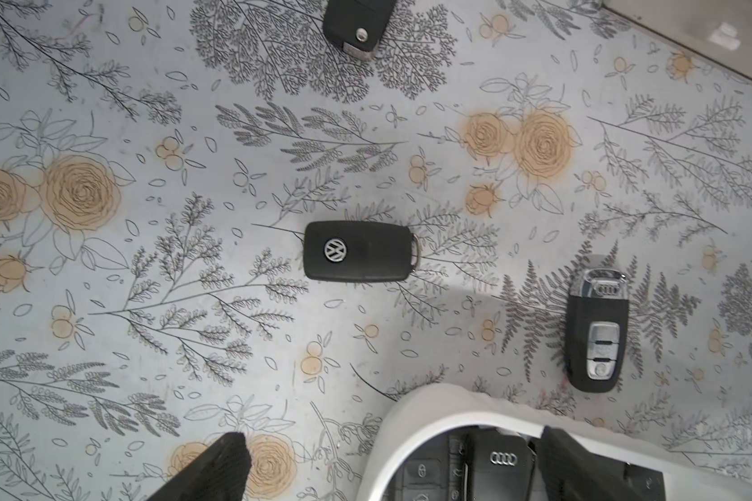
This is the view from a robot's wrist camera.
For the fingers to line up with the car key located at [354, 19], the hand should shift 1.9cm left.
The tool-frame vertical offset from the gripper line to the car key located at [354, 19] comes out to 12.9cm up.
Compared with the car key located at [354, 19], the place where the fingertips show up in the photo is lower.
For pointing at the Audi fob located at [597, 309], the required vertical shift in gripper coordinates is down.
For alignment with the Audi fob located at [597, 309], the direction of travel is right.
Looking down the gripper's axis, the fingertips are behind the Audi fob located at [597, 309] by 10.4cm.
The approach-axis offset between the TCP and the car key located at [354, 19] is 14.6cm.
